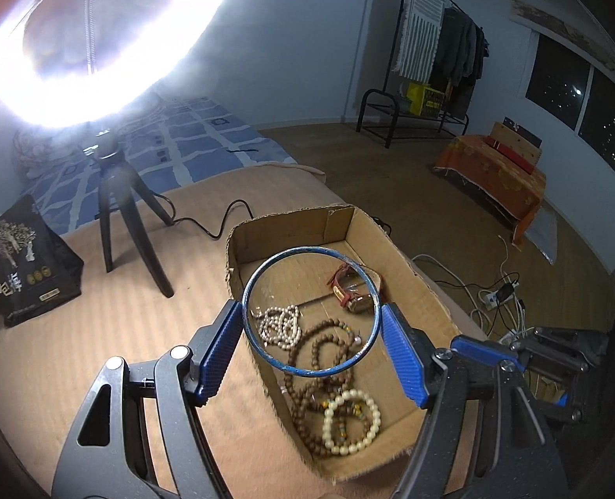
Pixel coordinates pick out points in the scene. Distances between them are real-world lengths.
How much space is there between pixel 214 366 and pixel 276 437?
6.25 inches

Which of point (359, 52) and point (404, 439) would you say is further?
point (359, 52)

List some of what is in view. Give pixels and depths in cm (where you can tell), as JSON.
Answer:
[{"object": "black tripod", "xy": [125, 215], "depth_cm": 20.6}, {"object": "power strip", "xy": [492, 300], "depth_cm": 66.1}, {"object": "thin blue bangle", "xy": [269, 352]}, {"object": "cardboard box", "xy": [293, 227], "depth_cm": 29.5}, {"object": "cream bead bracelet", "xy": [352, 422]}, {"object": "black printed bag", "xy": [27, 266]}]

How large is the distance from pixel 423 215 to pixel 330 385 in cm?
100.4

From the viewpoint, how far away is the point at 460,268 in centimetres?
80.0

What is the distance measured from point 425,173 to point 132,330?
5.214ft

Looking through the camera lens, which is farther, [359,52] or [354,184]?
[359,52]

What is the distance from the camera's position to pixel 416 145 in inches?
67.69

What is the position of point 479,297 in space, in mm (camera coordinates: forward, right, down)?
(701, 625, 179)

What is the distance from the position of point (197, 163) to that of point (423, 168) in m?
1.411

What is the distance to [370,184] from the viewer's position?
115.4cm

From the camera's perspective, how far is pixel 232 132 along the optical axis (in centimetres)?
66.6

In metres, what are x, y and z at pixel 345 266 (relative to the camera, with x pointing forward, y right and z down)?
(0.279, 0.045, 0.020)

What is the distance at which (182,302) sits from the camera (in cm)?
25.6

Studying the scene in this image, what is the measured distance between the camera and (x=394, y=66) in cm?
126.5

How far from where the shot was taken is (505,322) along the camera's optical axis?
619 millimetres

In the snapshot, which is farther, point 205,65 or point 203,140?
point 205,65

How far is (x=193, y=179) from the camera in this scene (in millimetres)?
451
